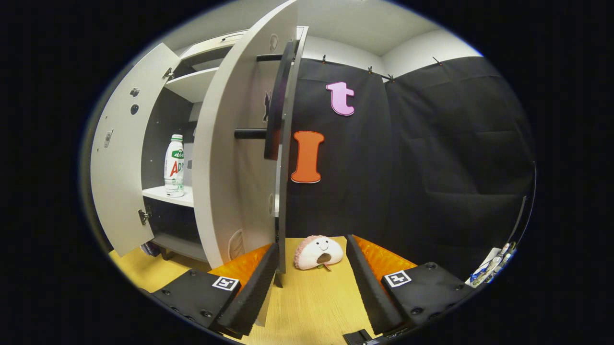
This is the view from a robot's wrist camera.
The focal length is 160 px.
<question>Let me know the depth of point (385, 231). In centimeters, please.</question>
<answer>roughly 93.7 cm</answer>
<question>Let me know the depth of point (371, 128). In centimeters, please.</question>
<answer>roughly 90.9 cm</answer>
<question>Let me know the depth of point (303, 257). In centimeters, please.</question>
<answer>roughly 53.2 cm</answer>
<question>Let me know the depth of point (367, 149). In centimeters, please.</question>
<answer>roughly 90.6 cm</answer>
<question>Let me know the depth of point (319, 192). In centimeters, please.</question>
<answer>roughly 86.4 cm</answer>
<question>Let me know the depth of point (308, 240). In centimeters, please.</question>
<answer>roughly 58.5 cm</answer>
